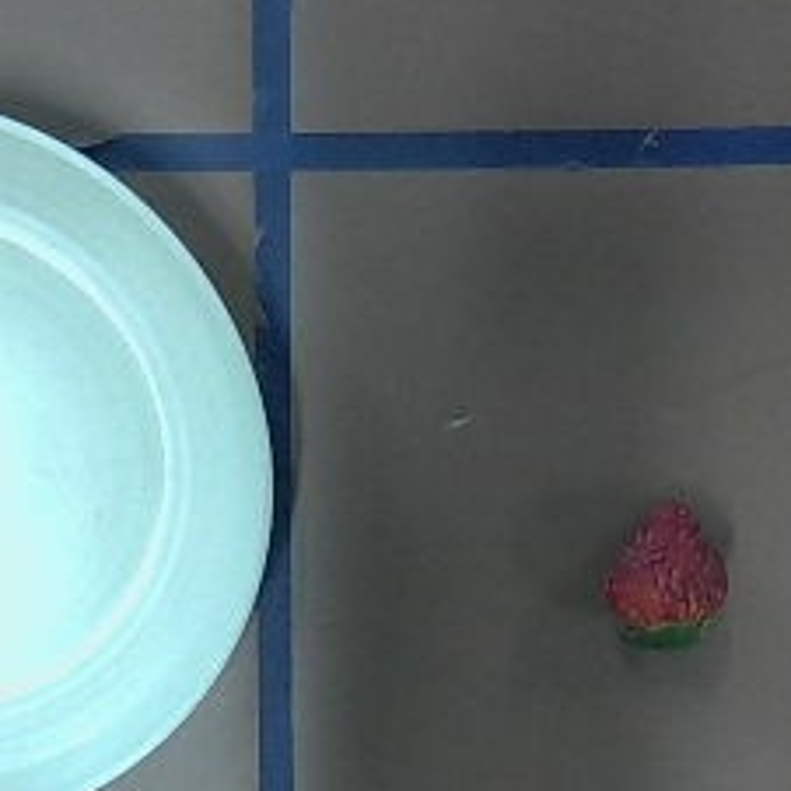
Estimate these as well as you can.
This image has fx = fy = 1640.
The width of the strawberry at (666, 586) is 3.1 cm.
From the viewpoint of this photo, the strawberry at (666, 586) is 43.7 cm away.
